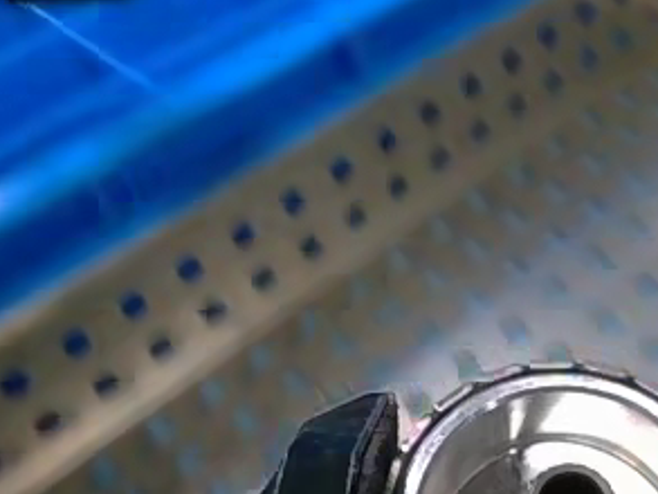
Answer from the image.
How far away does the point at (113, 227) sit from the point where this was shot?
Options: 7.9 inches | 14.1 inches | 25.2 inches
7.9 inches
The point at (223, 225) is how far from the camera?
Options: 14.8 inches | 8.5 inches
8.5 inches
Based on this photo, what's the distance between the point at (472, 279) and the point at (261, 373)?
Options: 2.3 inches | 0.5 inches | 0.8 inches | 1.4 inches
2.3 inches
What depth does the camera see the point at (656, 272) at?
Options: 4.3 inches | 15.7 inches | 8.3 inches
8.3 inches
Is the camera closer to the point at (261, 373) than to the point at (555, 450)?
Options: Yes | No
No
distance the point at (223, 225) and the point at (656, 272)
Options: 7.0 inches | 4.1 inches
4.1 inches
Work out how far the point at (434, 308) is from the point at (555, 450).
Options: 3.4 inches | 12.5 inches | 8.2 inches | 5.3 inches
5.3 inches
